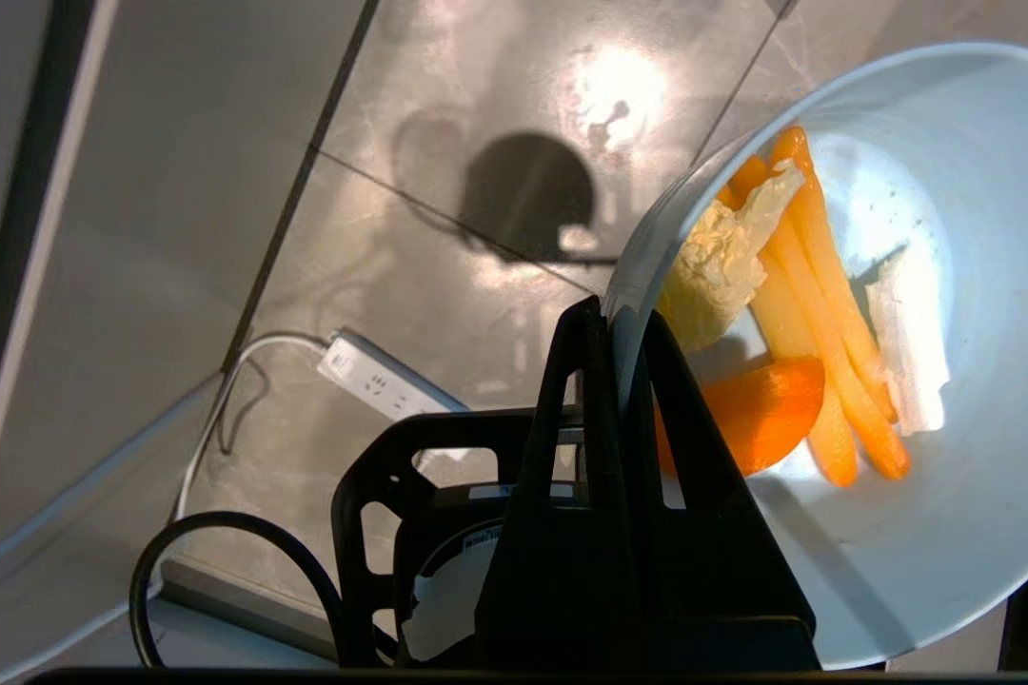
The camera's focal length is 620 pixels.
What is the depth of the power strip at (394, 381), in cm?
73.7
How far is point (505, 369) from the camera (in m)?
0.768
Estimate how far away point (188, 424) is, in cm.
62.6
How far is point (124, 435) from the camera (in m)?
0.506
